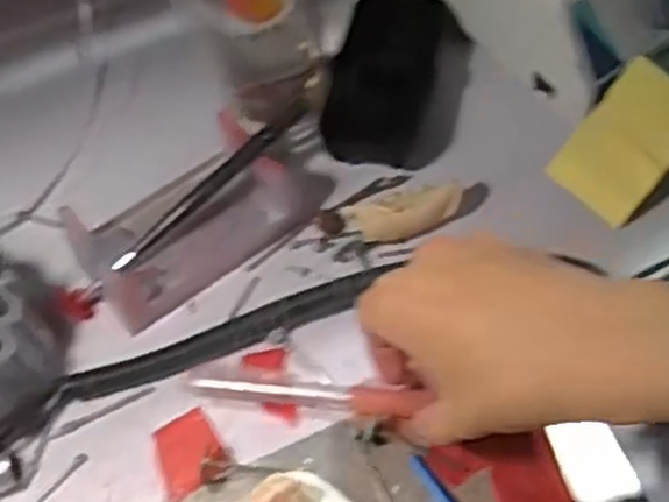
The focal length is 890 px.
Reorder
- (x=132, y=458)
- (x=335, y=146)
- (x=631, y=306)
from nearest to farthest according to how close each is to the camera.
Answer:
(x=631, y=306) → (x=132, y=458) → (x=335, y=146)

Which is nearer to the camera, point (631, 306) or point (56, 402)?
point (631, 306)

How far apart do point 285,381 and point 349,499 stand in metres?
0.066

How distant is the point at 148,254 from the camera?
1.490ft

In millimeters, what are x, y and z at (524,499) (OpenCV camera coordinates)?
(81, 106, 371)

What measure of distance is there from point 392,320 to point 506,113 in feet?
0.605

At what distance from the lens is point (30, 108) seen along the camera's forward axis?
610 millimetres

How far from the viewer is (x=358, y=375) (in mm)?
410

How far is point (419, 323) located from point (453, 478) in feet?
0.319

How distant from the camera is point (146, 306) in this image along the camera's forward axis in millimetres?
449

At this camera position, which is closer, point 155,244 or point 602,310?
point 602,310

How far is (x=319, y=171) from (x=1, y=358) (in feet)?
0.579

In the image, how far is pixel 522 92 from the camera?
47.1 cm

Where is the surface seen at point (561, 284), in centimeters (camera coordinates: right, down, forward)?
(7.7, 1.1, 29.7)

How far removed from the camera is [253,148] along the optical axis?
0.454 m

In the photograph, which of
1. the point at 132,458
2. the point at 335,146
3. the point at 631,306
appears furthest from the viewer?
the point at 335,146

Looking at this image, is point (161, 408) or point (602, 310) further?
point (161, 408)

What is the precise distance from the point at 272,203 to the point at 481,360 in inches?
7.51

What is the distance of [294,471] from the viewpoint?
39.1cm

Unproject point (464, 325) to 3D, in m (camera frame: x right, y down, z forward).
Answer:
(0.045, 0.026, 0.307)

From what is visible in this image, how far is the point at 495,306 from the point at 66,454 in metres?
0.224

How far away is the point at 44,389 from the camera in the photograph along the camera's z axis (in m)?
0.432

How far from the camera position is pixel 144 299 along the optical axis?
0.446 m
